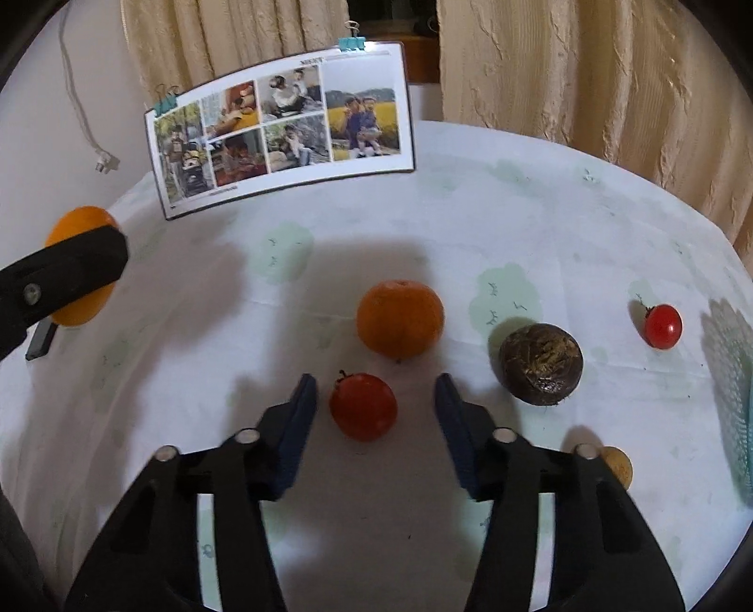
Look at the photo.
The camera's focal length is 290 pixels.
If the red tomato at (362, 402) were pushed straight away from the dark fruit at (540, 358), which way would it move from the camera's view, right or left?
Left.
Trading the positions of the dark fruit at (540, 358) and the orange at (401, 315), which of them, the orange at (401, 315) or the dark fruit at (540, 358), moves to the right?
The orange.
